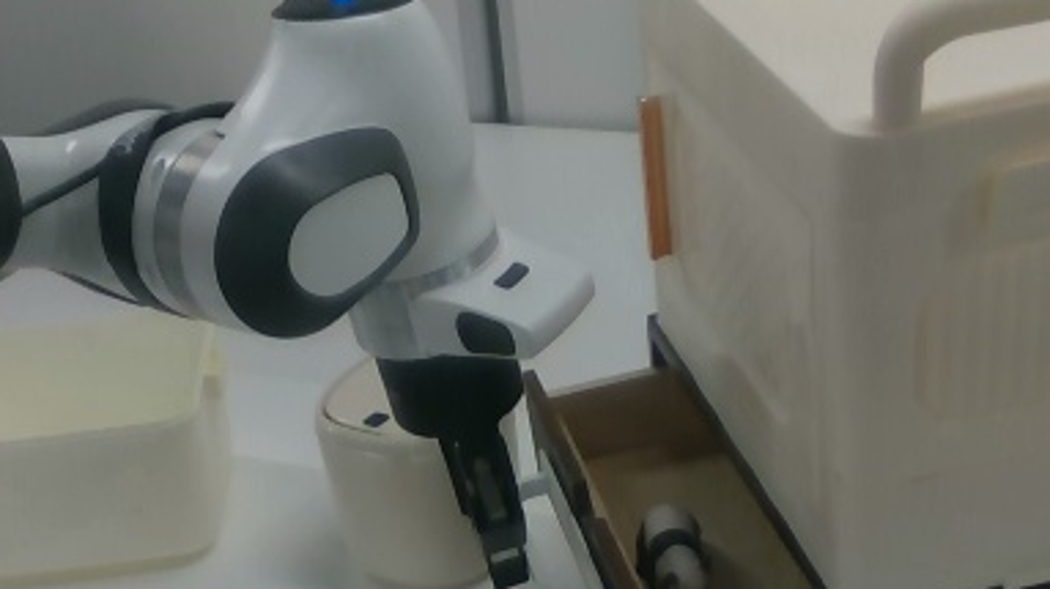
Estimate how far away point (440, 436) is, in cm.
87.9
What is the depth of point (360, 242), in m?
0.753
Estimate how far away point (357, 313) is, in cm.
84.6
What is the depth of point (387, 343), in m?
0.844
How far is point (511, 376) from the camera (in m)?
0.878
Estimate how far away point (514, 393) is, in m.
0.882
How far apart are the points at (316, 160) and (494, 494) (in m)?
0.225
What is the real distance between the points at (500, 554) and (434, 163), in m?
0.254
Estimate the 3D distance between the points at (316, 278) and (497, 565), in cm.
26.8
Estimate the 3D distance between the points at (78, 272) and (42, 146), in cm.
6.4
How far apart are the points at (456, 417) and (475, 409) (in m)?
0.011
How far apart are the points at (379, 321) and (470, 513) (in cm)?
14.2
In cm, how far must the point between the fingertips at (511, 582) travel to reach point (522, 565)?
1.7
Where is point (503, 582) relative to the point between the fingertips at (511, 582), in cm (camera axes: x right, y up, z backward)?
-0.5, 0.1, 1.8
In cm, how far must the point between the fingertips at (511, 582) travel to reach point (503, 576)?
2.1
